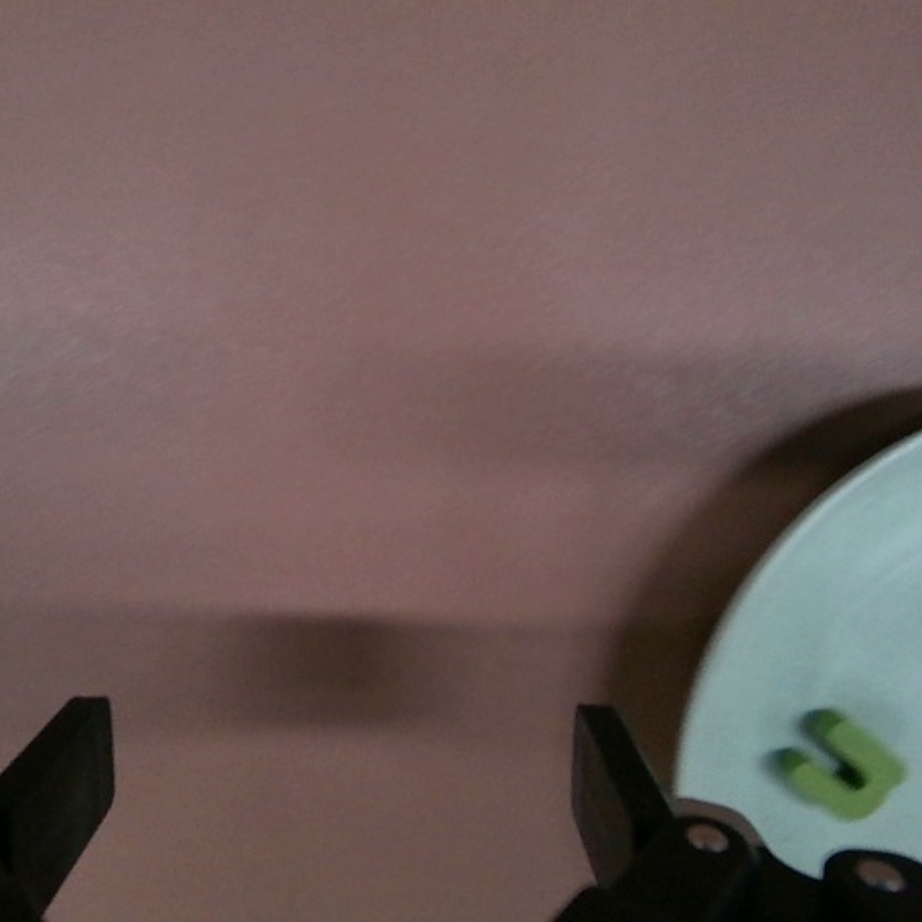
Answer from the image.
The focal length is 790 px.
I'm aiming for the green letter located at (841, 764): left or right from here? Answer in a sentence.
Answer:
The answer is right.
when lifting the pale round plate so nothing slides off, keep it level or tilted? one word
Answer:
Level
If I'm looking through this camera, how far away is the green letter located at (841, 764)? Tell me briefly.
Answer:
0.208 m from the camera.
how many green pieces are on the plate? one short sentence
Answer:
There is one green piece on the plate.
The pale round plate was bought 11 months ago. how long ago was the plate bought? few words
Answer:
11 months ago
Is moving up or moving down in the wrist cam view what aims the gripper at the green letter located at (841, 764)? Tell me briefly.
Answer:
Down, as the camera sees it.
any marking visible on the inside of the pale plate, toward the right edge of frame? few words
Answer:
Faint curved lines
